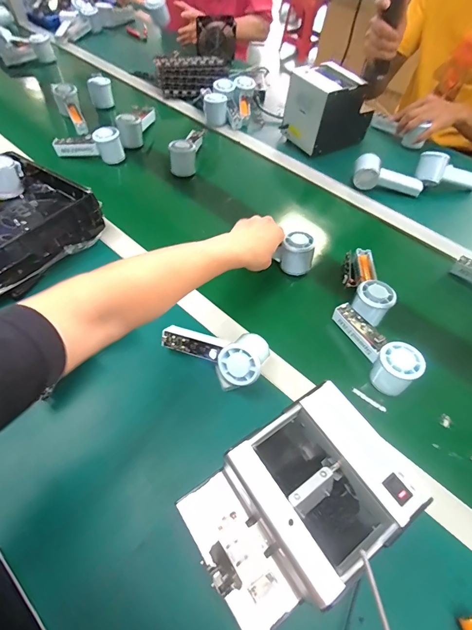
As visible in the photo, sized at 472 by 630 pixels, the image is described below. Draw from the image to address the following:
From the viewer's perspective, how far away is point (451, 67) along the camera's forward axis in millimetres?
913

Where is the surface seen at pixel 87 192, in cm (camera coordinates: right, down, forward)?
(-25.8, -21.2, 57.5)

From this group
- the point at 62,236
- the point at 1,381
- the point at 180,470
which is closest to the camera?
the point at 1,381

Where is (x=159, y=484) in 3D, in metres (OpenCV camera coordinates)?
(-0.097, 0.215, 0.422)

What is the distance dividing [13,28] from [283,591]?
183.9 centimetres

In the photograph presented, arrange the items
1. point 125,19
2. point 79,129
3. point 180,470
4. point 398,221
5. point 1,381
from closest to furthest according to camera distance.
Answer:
point 1,381
point 180,470
point 398,221
point 79,129
point 125,19

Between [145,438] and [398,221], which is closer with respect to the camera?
[145,438]

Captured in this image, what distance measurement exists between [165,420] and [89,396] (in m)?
0.109

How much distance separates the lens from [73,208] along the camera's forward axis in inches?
21.78

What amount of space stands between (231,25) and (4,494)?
1311mm

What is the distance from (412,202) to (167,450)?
72.2 cm

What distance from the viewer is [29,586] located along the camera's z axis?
368mm

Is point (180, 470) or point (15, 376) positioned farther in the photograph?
point (180, 470)

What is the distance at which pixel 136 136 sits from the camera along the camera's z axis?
2.557ft

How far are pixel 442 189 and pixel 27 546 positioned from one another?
0.983m

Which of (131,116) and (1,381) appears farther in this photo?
(131,116)

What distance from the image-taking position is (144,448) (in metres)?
0.443

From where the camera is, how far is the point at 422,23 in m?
0.909

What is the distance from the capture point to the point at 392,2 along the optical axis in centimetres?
70.8

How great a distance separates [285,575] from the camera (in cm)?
28.8

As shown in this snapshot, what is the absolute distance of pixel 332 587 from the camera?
23.3 cm

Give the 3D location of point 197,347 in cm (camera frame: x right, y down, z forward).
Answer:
(-5.4, 4.5, 46.4)

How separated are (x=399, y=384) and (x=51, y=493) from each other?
0.478m
